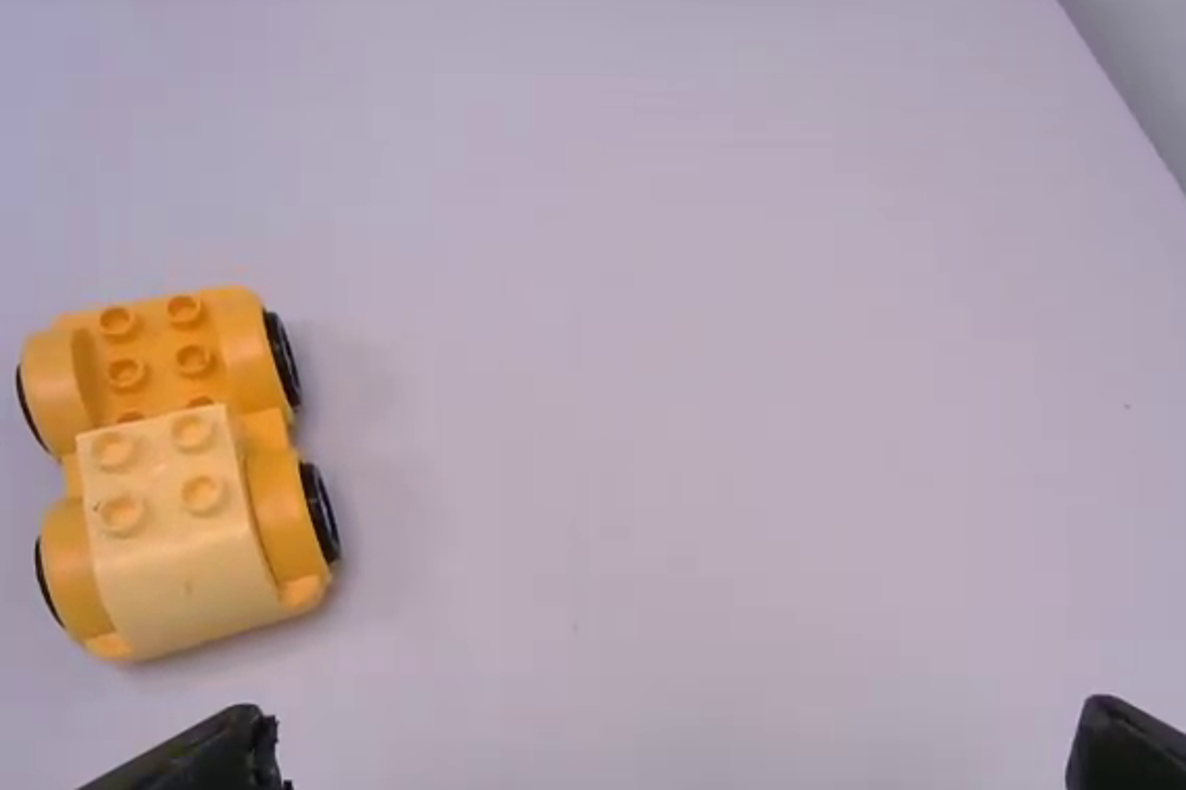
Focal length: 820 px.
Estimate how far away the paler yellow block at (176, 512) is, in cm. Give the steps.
Physical span ~ 5.2 cm
Edge pixels: (150, 419), (212, 638)
Apparent span = sqrt((212 - 150)**2 + (638 - 419)**2) = 228 px
Distance from the camera = focal length * physical span / apparent span = 820 * 5.2 / 228 = 18.7 cm
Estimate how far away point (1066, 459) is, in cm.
28.1
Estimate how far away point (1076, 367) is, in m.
0.301
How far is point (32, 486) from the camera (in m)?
0.211
